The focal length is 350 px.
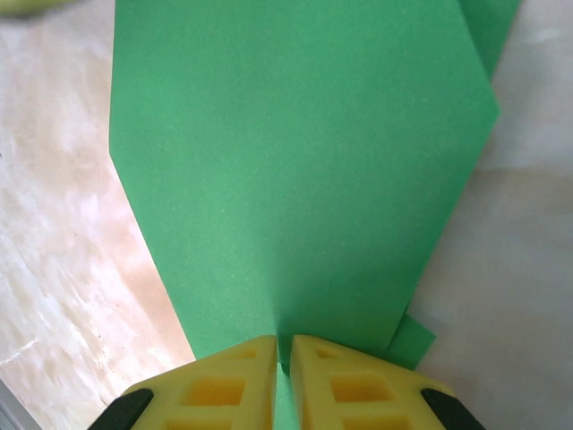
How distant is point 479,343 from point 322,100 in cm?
5.6

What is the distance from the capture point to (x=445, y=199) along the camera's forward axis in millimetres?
62

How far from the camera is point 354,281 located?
76mm

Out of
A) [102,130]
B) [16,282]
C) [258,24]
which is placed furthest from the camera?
[16,282]

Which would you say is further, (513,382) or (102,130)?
(102,130)

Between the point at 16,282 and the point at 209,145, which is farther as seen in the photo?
the point at 16,282

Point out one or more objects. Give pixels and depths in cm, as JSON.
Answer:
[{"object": "paper", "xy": [295, 161], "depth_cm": 7.6}]

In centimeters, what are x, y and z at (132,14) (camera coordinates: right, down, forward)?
(-4.0, -5.3, 9.0)

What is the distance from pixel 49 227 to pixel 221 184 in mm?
104

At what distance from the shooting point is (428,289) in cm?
7.0

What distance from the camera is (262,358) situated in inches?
2.99

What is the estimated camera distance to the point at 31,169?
0.14 metres

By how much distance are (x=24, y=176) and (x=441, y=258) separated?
16.6cm

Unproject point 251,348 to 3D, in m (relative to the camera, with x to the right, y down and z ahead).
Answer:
(-0.008, 0.030, 0.082)

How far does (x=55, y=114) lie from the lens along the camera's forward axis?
124mm

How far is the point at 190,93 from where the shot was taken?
86 mm

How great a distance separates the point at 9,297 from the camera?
0.19 m
